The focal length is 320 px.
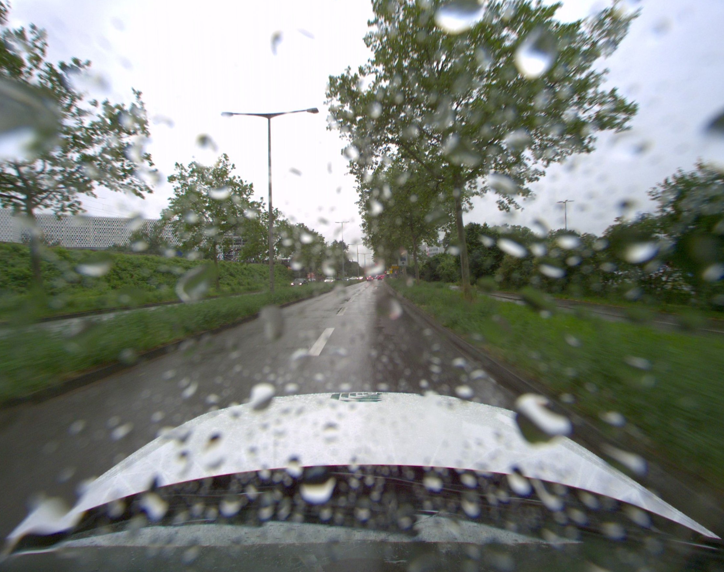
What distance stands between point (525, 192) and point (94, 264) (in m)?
42.1

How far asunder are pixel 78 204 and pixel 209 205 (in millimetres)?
11218

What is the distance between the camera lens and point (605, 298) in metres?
14.4

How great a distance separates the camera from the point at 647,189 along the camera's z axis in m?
11.7

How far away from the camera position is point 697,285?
10.5 metres

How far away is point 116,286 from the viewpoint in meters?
32.5

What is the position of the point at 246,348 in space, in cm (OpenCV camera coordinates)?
(-242, 128, 657)

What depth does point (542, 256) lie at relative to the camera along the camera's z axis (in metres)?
19.0

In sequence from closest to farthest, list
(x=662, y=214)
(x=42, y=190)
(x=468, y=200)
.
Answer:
1. (x=662, y=214)
2. (x=42, y=190)
3. (x=468, y=200)

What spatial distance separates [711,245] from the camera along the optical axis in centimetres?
938

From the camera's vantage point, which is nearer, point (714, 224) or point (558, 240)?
point (714, 224)

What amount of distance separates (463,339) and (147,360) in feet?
20.3

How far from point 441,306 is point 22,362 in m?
9.67

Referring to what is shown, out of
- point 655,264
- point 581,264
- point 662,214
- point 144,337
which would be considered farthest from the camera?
point 581,264

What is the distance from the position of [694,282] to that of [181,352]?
15.7 metres

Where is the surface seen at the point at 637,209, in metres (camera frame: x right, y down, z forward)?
(11.88, -3.28, 13.96)

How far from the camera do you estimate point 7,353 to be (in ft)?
13.3

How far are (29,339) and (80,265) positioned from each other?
118 feet

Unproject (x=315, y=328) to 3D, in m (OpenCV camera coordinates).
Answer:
(-1.34, 1.17, 8.96)

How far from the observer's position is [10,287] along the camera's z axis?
76.9 feet

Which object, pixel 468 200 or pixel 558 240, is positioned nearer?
pixel 558 240

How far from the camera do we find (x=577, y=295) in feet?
53.5

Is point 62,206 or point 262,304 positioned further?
point 62,206
